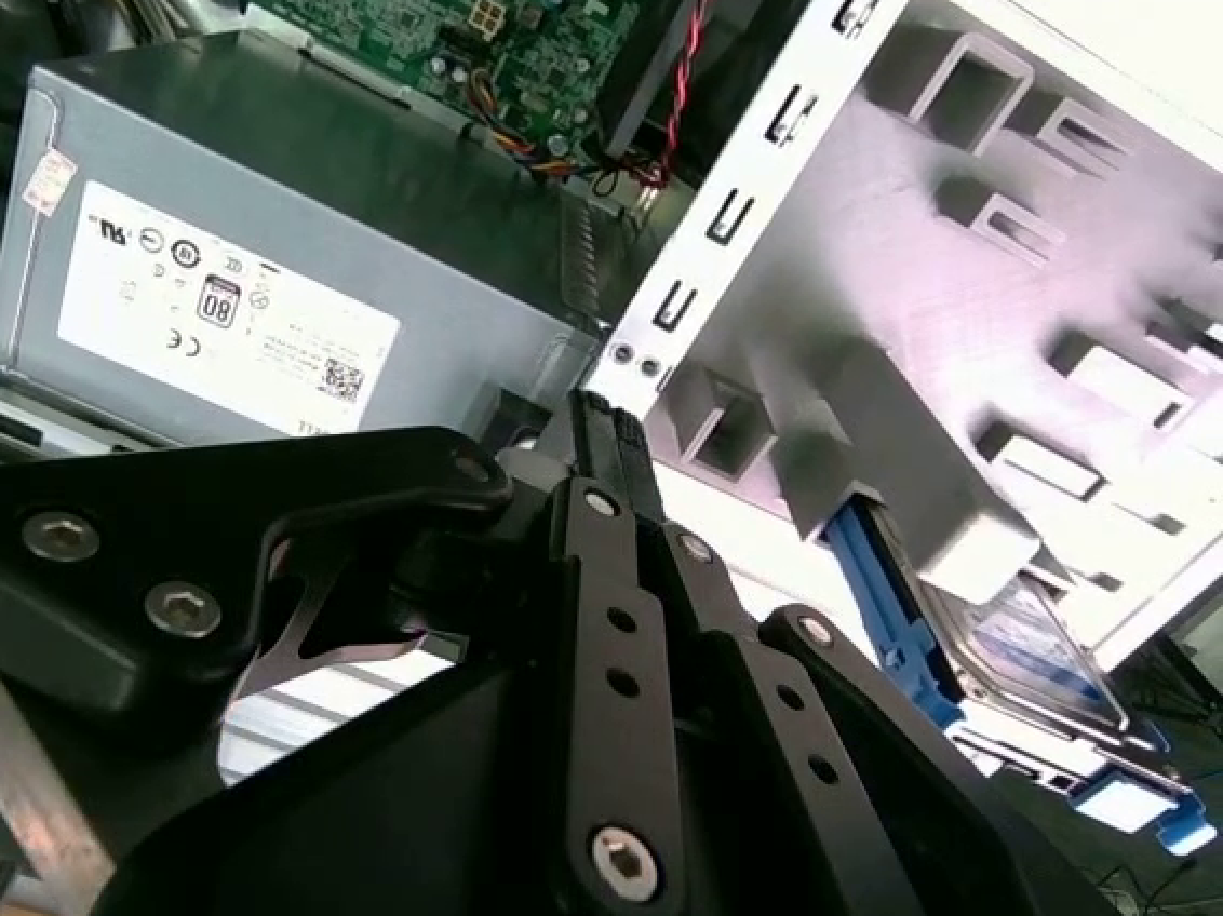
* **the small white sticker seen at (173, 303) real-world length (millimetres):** 77
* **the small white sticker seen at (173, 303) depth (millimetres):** 208
